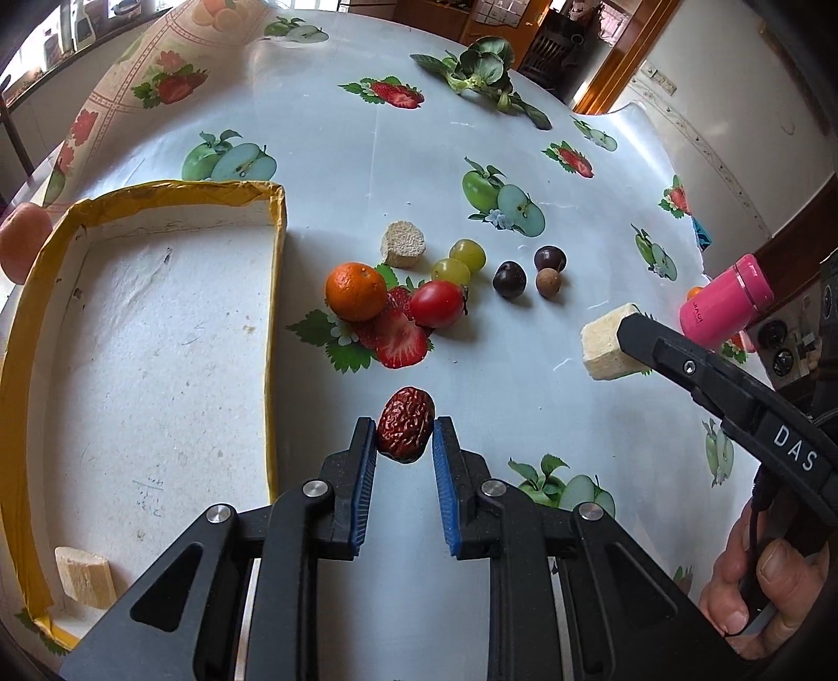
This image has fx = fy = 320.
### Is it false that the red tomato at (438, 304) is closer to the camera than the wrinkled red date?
yes

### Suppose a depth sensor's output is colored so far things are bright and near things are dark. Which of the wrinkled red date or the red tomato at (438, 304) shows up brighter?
the red tomato

